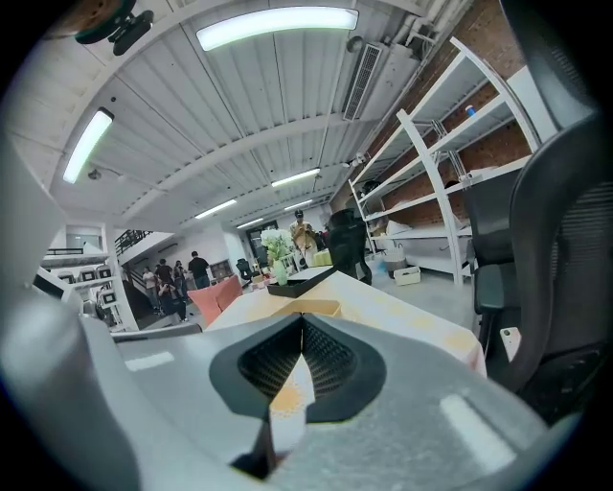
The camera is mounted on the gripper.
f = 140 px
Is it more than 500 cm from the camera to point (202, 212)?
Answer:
no
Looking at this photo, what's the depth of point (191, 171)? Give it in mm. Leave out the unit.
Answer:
1960
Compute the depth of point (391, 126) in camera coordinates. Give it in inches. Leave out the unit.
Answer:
73.1
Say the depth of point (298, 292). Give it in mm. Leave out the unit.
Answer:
528
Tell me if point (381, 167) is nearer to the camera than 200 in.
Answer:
yes
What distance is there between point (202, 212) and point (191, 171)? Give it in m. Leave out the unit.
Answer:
1.462
